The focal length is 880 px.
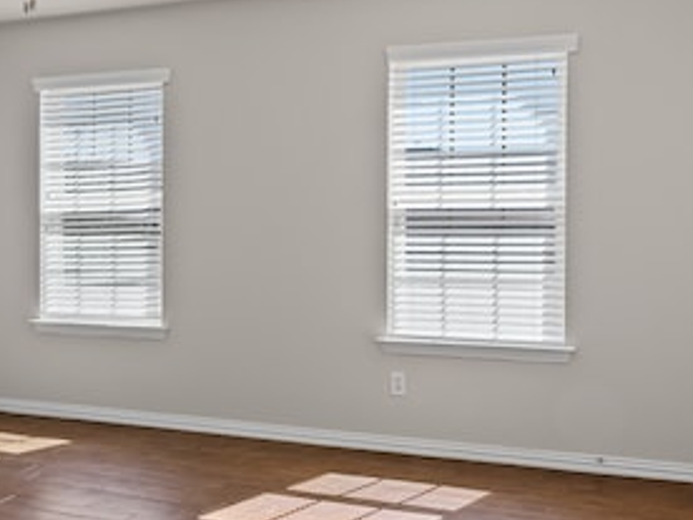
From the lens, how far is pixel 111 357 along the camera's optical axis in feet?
17.9

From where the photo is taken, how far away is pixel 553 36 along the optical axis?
4389 mm

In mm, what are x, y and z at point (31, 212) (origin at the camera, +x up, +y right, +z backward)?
(317, -2074, -5648)

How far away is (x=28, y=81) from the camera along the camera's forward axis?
5.58 meters

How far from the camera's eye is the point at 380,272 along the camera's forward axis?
4816mm

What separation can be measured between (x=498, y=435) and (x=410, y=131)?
1.64 meters

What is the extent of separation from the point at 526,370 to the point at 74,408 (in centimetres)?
284

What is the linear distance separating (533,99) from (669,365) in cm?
145

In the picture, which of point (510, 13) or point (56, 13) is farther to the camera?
point (56, 13)

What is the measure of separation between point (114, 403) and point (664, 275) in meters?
3.28

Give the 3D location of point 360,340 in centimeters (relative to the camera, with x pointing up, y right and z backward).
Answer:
(-43, 7, -487)

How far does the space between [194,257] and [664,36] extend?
2.83m

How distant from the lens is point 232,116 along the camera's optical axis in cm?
506

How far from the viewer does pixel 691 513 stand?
3871 mm

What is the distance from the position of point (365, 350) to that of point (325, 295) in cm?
37

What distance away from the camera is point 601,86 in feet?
14.3

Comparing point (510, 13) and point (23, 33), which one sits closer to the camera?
point (510, 13)

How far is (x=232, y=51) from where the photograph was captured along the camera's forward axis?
5.04m

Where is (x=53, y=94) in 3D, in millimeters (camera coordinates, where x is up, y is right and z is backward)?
(1078, -1904, -5526)

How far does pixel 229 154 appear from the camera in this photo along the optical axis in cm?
509

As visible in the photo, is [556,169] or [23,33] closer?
[556,169]
